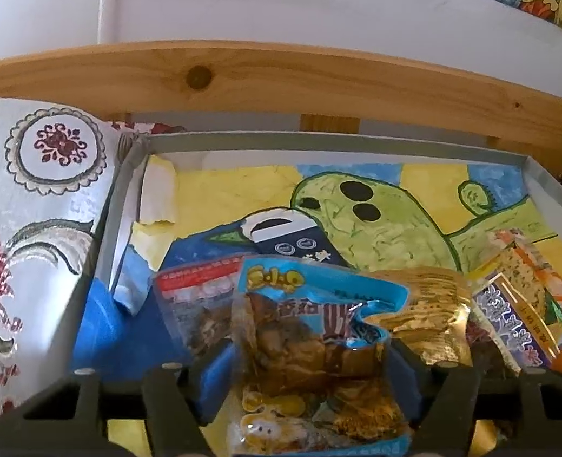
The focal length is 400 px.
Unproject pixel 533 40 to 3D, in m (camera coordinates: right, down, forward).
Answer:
(0.280, -0.220, 0.352)

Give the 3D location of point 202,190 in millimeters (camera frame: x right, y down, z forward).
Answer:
(-55, -27, 277)

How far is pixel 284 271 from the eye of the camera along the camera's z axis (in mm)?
163

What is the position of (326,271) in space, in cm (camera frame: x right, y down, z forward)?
(1.8, 1.7, 15.8)

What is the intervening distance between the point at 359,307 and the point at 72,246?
13.8cm

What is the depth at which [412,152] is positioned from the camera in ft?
1.050

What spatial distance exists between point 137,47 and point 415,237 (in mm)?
247

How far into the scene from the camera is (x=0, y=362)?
5.04 inches

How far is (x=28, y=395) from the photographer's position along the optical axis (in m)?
0.127

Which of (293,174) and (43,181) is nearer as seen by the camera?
(43,181)

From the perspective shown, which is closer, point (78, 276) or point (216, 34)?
point (78, 276)

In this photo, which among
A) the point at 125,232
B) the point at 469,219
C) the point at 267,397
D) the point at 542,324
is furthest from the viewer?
the point at 469,219

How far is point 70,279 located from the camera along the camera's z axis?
0.168 metres

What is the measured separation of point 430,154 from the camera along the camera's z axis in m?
0.324

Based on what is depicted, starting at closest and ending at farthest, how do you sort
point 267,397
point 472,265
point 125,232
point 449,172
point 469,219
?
point 267,397 < point 125,232 < point 472,265 < point 469,219 < point 449,172

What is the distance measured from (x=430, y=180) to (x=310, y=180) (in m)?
0.103

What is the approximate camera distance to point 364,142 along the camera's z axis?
30.9 centimetres

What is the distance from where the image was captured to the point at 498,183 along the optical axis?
0.327 m

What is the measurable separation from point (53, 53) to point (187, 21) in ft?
0.401

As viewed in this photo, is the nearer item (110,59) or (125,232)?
(125,232)

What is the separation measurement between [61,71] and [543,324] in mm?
359

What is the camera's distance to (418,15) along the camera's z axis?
0.336 metres

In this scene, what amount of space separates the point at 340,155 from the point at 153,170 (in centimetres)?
14.3
